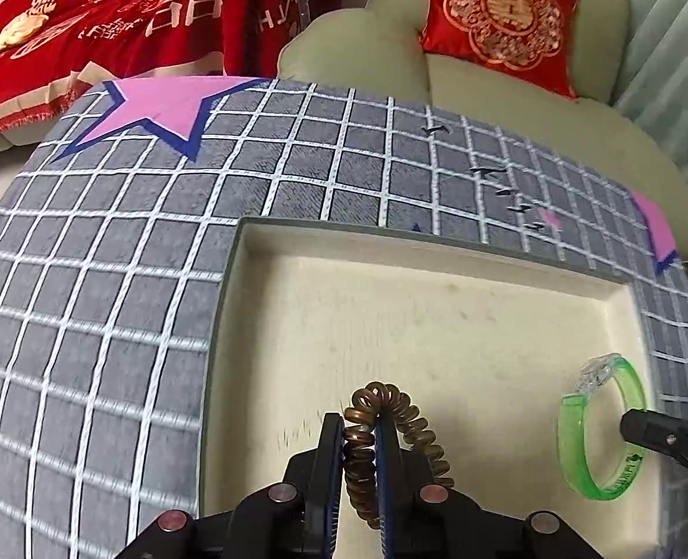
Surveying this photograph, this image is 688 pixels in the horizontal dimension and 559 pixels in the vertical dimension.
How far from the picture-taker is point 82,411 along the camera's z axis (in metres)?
0.154

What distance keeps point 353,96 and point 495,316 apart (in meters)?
0.249

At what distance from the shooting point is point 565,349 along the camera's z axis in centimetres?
21.8

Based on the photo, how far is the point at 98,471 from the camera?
0.141m

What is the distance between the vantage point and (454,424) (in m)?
0.180

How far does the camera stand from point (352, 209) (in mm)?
247

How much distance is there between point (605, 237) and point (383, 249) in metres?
0.258

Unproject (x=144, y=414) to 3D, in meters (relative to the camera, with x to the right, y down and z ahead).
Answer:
(-0.109, 0.068, 0.161)

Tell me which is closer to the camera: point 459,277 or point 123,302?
point 123,302

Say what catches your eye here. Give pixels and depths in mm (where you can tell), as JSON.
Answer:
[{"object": "brown coiled bracelet", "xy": [386, 400]}, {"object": "cream tray", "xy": [473, 307], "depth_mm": 221}, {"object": "red cushion", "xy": [502, 11]}, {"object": "grey checked cloth", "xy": [96, 313], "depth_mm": 184}, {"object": "bangle", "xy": [571, 435]}]

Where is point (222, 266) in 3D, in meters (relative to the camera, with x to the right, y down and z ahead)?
(-0.074, -0.010, 0.212)

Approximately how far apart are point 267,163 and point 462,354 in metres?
0.193

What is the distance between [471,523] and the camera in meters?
0.055

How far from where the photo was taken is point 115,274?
199 mm

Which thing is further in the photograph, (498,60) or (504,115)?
(498,60)

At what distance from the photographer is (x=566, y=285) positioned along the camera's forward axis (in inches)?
9.22

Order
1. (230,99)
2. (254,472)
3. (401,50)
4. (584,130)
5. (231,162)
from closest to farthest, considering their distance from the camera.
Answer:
(254,472)
(231,162)
(230,99)
(401,50)
(584,130)

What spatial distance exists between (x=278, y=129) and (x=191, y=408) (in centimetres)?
22.6
